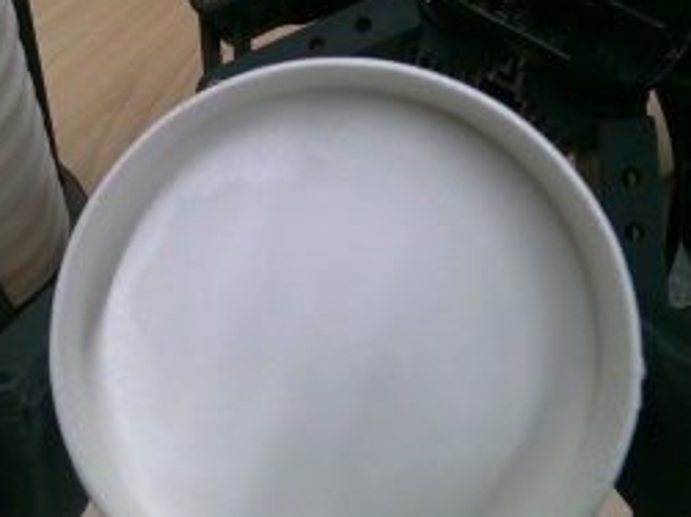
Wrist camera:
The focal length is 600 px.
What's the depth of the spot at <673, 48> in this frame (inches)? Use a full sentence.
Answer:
The range from the camera to the spot at <673, 48> is 4.3 in.
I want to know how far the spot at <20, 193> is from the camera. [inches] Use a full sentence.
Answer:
The spot at <20, 193> appears at a camera distance of 6.7 in.
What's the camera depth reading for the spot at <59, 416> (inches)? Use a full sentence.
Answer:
Seen from the camera, the spot at <59, 416> lies at a depth of 2.6 in.
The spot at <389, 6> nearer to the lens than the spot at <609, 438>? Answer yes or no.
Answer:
No
